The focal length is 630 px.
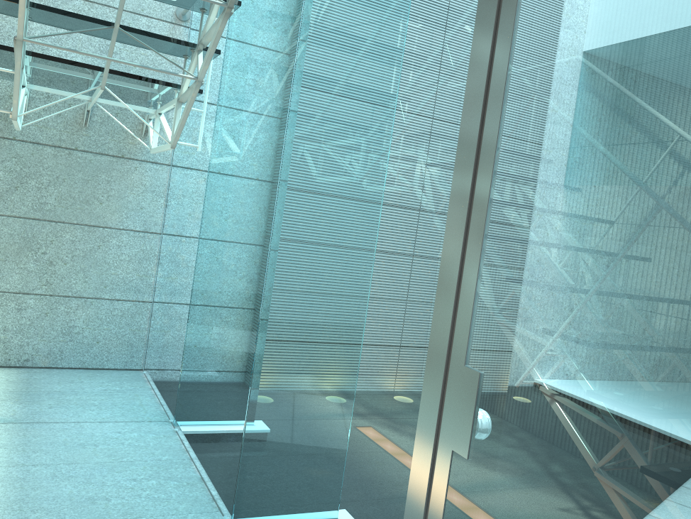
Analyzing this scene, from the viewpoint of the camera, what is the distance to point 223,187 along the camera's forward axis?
2.56 meters

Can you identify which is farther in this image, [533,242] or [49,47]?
[49,47]

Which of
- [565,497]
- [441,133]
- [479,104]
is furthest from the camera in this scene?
[441,133]

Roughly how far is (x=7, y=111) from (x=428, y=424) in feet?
7.23

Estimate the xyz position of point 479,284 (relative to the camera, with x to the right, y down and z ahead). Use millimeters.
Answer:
(221, 41, 1044)

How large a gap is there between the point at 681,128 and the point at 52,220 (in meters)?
3.33

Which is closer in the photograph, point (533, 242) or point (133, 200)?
point (533, 242)

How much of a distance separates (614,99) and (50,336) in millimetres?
3361

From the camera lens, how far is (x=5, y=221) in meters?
3.31

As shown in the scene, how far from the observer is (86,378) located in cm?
341

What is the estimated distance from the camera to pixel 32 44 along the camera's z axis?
10.7 ft

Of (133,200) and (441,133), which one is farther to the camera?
(133,200)

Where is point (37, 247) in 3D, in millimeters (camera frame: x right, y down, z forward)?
(-1662, -66, 3391)

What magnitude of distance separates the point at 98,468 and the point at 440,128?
1874mm

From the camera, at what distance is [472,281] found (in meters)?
1.06

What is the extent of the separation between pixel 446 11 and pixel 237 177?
1.33 metres

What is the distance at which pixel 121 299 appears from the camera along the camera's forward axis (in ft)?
11.9

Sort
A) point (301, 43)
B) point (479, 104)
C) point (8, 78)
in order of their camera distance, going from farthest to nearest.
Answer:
point (8, 78), point (301, 43), point (479, 104)

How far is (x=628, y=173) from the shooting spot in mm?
800

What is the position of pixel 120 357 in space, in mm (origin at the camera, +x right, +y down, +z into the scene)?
(-1300, 564, 3646)

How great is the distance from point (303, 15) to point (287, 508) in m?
1.43

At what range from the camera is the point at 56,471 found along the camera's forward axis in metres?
2.27

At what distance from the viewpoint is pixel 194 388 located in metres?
2.62
